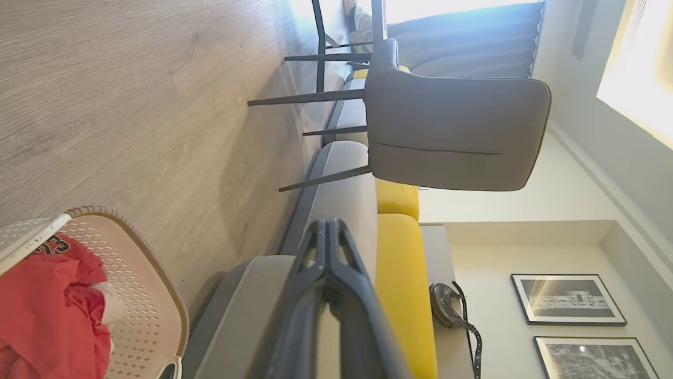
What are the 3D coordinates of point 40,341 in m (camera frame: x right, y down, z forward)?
(-0.349, 0.180, 0.327)

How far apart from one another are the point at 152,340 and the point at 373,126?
2.817ft

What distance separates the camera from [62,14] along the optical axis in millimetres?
448

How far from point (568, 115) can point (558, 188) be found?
3.784 ft

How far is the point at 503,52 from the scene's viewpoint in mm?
3410

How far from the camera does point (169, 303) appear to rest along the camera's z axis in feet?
1.551

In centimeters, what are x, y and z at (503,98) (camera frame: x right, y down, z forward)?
(49.4, -26.9, 86.8)

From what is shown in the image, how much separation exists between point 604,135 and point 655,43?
922 millimetres

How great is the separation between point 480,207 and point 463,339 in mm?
1201

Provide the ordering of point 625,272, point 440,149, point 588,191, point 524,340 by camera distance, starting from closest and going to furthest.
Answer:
point 440,149, point 524,340, point 625,272, point 588,191

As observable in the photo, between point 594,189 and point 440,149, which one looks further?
point 594,189

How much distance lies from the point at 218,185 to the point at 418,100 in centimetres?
67.5

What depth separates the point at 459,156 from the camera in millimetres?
993

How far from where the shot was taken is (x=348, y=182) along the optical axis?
4.894ft

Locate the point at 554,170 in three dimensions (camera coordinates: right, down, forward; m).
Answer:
(2.240, -0.202, 3.012)

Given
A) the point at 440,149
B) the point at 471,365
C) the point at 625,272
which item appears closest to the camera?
the point at 440,149

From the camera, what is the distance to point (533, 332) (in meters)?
2.176

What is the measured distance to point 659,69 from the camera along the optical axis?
2.224 m

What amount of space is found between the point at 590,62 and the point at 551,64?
0.521m

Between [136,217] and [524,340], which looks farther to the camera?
[524,340]

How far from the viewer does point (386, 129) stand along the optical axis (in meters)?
1.041

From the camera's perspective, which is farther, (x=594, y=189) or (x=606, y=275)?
(x=594, y=189)

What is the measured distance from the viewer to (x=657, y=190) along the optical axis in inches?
93.78
